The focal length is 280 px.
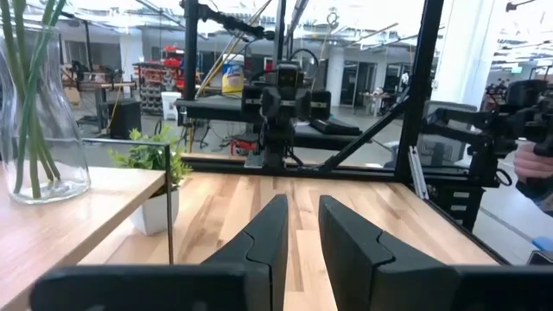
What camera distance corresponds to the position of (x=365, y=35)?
3.912 metres

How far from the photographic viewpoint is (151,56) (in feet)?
13.705

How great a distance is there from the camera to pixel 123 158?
1.376 ft

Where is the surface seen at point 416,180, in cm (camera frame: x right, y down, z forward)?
(35.5, 5.6, 72.2)

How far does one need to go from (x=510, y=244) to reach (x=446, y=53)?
2260 millimetres

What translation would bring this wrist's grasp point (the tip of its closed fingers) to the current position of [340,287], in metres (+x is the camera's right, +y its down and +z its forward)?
(0.008, 0.018, -0.030)

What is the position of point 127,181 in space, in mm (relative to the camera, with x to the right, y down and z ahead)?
(-159, 25, 291)

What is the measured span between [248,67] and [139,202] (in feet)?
4.056

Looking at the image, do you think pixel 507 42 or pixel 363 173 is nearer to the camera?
pixel 363 173

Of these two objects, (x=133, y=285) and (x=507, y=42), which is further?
(x=507, y=42)

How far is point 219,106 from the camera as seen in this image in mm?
1119

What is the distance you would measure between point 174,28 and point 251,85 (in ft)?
13.686

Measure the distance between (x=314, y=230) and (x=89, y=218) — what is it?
14.58 inches

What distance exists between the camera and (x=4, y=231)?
19.6 cm

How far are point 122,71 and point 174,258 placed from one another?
14.985ft

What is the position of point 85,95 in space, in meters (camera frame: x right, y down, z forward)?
(-2.741, -0.893, 3.932)

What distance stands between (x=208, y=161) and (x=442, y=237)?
1.968 feet

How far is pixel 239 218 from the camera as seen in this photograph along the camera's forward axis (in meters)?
0.531

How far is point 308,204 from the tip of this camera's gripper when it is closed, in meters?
0.513

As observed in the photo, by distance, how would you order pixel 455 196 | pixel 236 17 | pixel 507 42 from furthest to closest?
pixel 507 42 > pixel 236 17 > pixel 455 196

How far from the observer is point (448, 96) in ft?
11.264

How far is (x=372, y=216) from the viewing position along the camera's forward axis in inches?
22.81

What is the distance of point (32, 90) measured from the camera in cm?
21.9

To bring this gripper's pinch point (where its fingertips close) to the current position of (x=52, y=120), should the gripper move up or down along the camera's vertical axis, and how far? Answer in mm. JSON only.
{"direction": "up", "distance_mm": 51}

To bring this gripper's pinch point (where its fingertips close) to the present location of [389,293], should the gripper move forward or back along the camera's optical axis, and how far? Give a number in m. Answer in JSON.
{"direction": "back", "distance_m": 0.057}

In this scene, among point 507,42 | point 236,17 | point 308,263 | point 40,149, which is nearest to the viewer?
point 40,149

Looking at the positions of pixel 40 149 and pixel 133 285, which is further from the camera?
pixel 40 149
